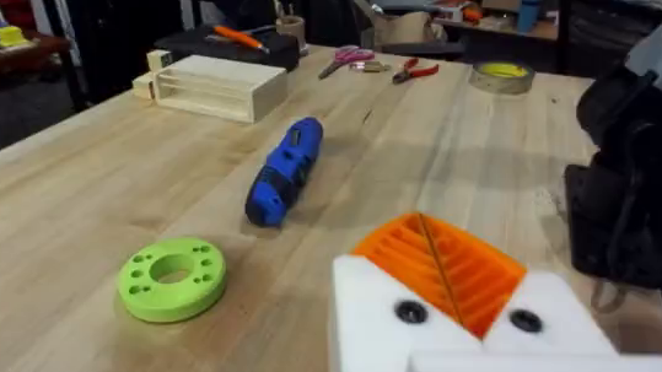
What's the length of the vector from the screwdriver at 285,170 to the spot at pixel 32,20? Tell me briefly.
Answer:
As the crow flies, the screwdriver at 285,170 to the spot at pixel 32,20 is 348.7 centimetres.
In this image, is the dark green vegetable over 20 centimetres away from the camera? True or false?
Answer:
I don't see a dark green vegetable.
